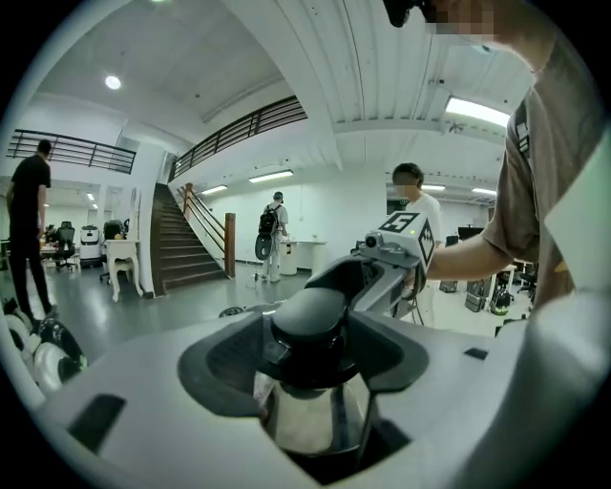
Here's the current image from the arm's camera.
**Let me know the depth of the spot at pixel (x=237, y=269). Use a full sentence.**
From the lens, the spot at pixel (x=237, y=269) is about 3.31 m away.

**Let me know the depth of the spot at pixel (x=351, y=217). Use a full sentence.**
From the lens, the spot at pixel (x=351, y=217) is about 3.08 m away.

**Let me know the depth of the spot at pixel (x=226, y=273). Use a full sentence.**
From the lens, the spot at pixel (x=226, y=273) is about 2.61 m away.

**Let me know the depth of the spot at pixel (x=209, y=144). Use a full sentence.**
From the lens, the spot at pixel (x=209, y=144) is about 3.18 m away.

